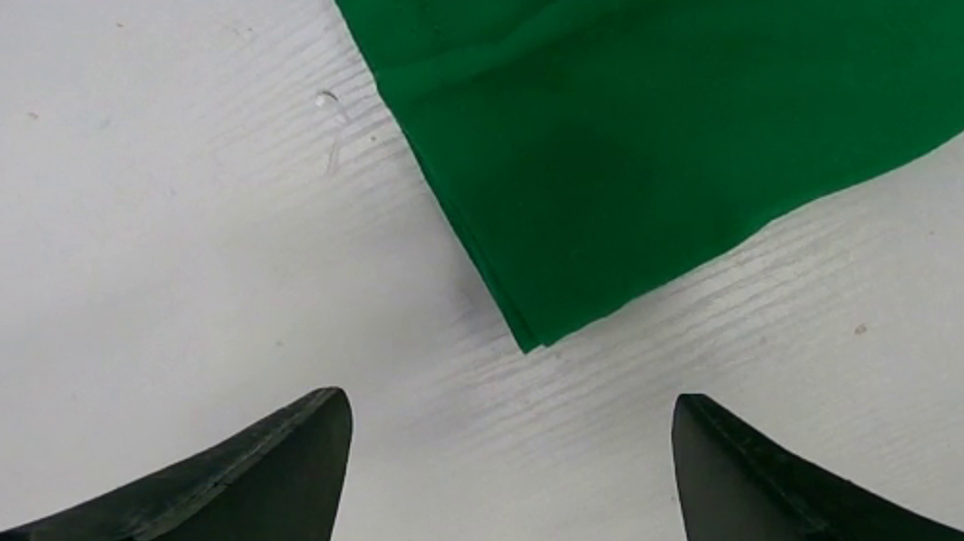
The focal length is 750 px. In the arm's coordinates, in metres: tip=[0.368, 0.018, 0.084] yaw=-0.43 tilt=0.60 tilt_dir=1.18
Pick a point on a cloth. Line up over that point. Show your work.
Cloth: at (632, 56)
Where the gripper would land: (523, 325)
Offset right in the image ≈ 0.026 m
Offset up in the image ≈ 0.069 m
Image right, in the arm's axes = (cos(yaw), sin(yaw)) = (cos(-0.43), sin(-0.43)) = (0.909, -0.417)
Image up, in the arm's axes = (-sin(yaw), cos(yaw)) = (0.417, 0.909)
Move = offset right × image right + offset up × image up = 0.026 × (0.909, -0.417) + 0.069 × (0.417, 0.909) = (0.052, 0.052) m
Goal = tip + move = (0.368, 0.018) + (0.052, 0.052) = (0.420, 0.070) m
Distance to move = √(0.052² + 0.052²) = 0.074 m
Lined up to begin with (within 0.02 m)? 0.074 ≥ 0.02, so no
